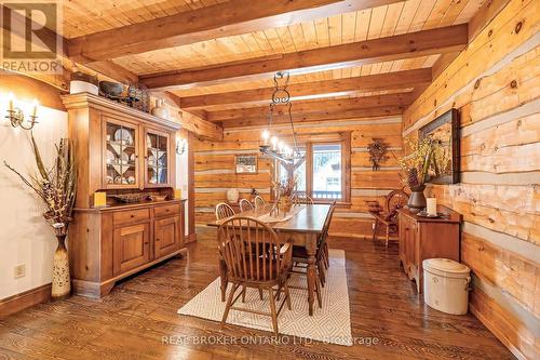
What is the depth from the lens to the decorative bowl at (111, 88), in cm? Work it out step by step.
Opposite edges: (99, 86), (124, 89)
Actual span across the view ≈ 29.4 cm
Span in pixels = sqrt((124 - 99)^2 + (89 - 86)^2) = 25 px
Focal length ≈ 240 px
Depth = focal length * actual span / span in pixels = 240 * 29.4 / 25 = 282.2 cm
